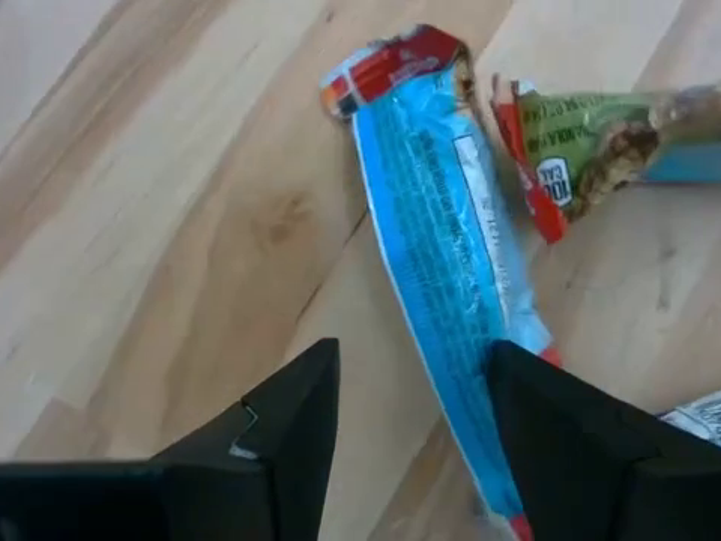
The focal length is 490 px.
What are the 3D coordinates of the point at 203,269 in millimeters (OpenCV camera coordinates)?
(-42, 0, 130)

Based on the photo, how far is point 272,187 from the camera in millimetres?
132

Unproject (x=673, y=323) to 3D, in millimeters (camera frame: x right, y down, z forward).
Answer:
(96, 16, 146)

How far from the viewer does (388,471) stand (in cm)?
13.6

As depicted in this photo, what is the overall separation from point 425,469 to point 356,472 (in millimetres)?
20

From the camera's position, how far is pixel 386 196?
0.364 ft

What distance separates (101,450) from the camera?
0.417 feet

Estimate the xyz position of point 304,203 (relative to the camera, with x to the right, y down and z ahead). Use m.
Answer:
(-0.015, -0.018, 0.133)

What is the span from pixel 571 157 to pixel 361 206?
5.5 cm

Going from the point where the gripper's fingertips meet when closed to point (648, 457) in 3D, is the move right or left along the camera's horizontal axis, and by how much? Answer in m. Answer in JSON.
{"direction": "right", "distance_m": 0.022}

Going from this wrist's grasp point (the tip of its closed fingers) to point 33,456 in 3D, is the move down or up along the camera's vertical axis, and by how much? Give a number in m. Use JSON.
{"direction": "down", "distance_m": 0.028}

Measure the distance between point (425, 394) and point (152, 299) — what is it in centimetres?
7.9

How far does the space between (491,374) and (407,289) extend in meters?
0.03

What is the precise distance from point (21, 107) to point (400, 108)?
3.81 inches

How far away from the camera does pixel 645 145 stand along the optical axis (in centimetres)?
11.4

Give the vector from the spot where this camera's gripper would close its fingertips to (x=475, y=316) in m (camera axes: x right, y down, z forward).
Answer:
(0.013, -0.010, -0.002)

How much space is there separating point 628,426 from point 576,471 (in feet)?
0.03

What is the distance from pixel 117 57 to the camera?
0.13m

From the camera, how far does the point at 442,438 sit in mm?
138

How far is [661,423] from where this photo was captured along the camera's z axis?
0.07 m

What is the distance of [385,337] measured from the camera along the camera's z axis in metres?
0.14

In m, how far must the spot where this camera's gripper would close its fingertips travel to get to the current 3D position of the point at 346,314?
0.03
